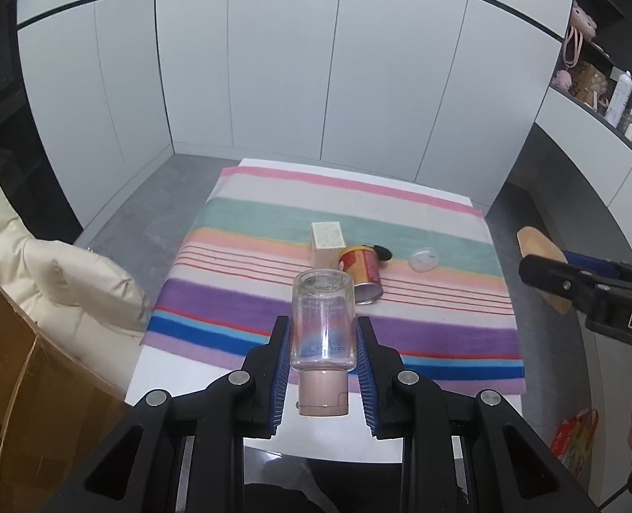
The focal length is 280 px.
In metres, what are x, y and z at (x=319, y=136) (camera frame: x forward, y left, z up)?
(1.204, -0.014, 0.556)

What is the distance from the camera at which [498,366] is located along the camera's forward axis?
1.065ft

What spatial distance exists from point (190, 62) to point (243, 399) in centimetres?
146.8

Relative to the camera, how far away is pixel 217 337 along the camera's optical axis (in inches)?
13.11

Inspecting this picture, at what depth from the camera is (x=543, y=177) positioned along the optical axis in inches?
54.68

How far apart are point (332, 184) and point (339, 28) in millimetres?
769

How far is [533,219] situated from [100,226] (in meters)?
2.432

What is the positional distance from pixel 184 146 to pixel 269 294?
1.418 m

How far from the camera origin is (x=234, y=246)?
431 mm

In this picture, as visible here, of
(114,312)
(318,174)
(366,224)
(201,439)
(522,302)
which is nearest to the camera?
(201,439)

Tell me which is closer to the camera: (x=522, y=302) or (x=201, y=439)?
(x=201, y=439)

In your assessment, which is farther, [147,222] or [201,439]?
[147,222]

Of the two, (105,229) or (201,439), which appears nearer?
(201,439)

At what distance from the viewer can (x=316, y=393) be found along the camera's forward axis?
4.03 inches

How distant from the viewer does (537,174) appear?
1.446m

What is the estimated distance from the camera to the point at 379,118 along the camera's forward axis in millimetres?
1063

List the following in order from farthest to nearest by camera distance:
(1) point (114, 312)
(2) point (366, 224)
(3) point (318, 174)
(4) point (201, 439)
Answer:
(3) point (318, 174) → (2) point (366, 224) → (1) point (114, 312) → (4) point (201, 439)

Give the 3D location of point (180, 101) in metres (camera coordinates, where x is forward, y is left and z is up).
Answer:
(1.174, 0.723, 0.816)

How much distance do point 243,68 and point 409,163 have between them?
0.880 m

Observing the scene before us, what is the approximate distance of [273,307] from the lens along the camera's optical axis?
0.369m

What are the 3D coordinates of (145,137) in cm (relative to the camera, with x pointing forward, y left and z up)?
(115.2, 89.4, 61.9)

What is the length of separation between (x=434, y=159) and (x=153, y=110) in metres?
1.440

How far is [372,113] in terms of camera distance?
105.4 centimetres
